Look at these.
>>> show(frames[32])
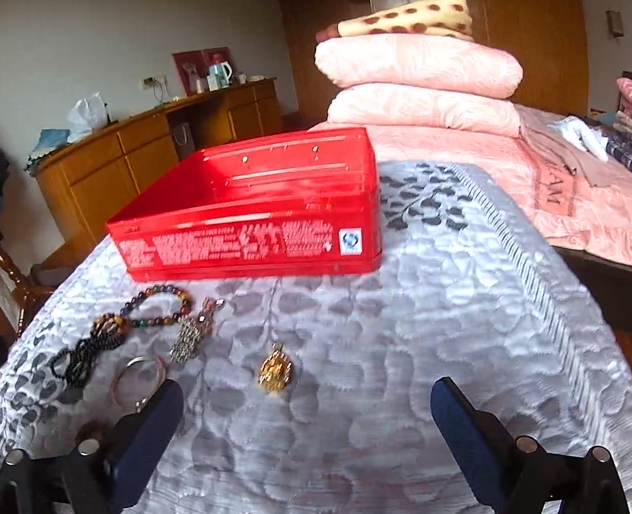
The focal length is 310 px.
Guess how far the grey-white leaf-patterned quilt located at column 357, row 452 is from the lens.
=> 4.9 inches.
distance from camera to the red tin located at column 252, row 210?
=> 8.6 inches.
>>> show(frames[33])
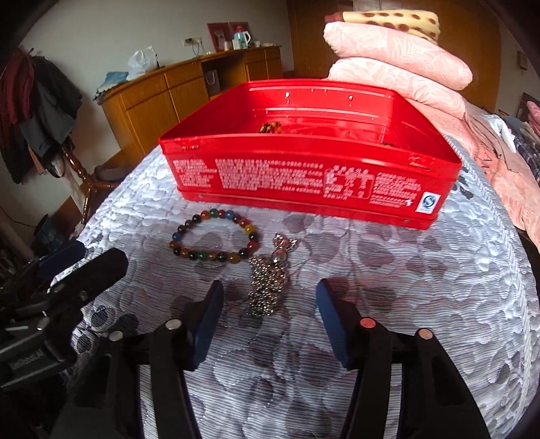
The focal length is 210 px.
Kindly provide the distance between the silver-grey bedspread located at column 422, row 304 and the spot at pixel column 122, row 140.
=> 76.9 inches.
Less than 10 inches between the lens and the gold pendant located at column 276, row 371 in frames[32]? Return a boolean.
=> True
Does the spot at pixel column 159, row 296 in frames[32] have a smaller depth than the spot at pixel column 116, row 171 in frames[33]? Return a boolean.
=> True
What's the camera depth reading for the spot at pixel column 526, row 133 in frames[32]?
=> 29.0 inches.
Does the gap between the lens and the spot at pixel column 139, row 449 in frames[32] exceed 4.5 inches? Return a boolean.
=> False
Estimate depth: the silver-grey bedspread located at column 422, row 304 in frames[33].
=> 4.2 inches.
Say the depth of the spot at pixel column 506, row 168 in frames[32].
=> 25.6 inches.
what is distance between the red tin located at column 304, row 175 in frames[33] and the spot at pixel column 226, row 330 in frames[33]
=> 4.5 inches.
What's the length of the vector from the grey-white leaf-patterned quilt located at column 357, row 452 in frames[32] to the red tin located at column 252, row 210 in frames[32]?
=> 6.7 inches.
